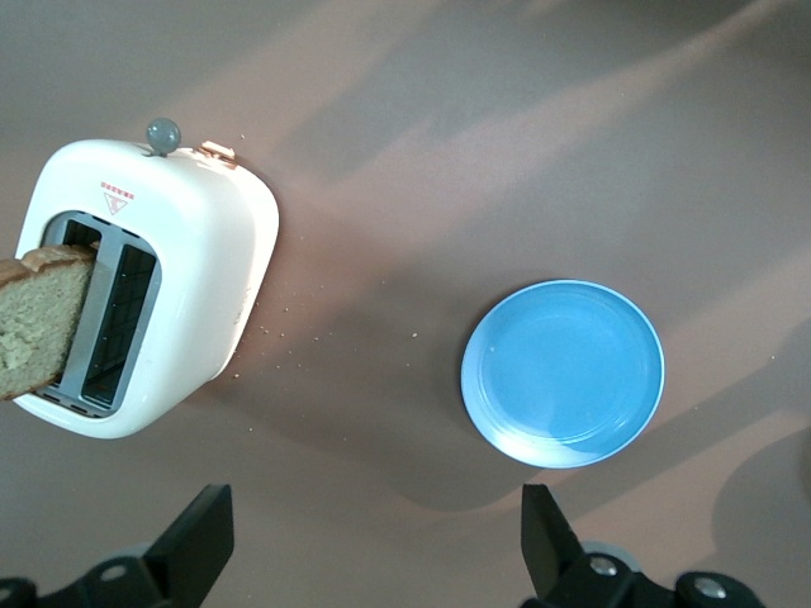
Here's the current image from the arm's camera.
Sorting the slice at pixel (43, 285) and the toaster at pixel (179, 222) by pixel x in ascending order, which comes first, the toaster at pixel (179, 222) or the slice at pixel (43, 285)?
=> The slice
To place a cup beside the slice at pixel (43, 285) on the side away from the toaster at pixel (179, 222), should it go left or right of the slice at pixel (43, 285) in the image?
=> Left
